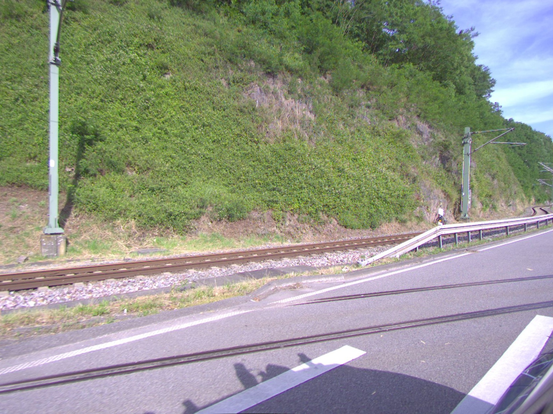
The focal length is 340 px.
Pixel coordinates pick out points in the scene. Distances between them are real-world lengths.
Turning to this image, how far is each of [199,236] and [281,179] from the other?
6.59 metres

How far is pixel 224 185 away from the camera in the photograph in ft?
53.9

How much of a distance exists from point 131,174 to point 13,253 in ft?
18.5

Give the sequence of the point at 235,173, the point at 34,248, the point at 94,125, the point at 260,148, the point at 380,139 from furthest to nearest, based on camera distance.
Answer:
the point at 380,139
the point at 260,148
the point at 235,173
the point at 94,125
the point at 34,248

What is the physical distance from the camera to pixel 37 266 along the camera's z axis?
886 cm

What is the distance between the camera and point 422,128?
32.3 metres

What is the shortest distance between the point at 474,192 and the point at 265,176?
2422 cm

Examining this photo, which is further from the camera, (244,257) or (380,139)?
(380,139)

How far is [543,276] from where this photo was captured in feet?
24.6

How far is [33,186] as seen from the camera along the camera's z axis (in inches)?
481

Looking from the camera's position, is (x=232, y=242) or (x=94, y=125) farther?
(x=94, y=125)

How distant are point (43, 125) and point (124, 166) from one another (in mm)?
3993

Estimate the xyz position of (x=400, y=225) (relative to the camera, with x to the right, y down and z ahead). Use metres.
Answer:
(7.65, 1.10, 21.87)

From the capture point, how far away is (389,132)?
95.6 ft

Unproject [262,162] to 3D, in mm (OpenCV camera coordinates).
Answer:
(-807, -2391, 18952)

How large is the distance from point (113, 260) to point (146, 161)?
6.15 m

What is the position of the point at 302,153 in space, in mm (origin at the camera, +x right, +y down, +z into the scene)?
(1492, -3048, 20310)

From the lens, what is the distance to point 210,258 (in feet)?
33.9

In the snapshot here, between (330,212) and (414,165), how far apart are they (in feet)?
42.4

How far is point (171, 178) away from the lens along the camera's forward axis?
15.1 meters

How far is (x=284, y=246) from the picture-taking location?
489 inches

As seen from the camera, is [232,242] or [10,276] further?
[232,242]

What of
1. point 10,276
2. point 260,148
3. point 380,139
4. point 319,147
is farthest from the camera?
point 380,139
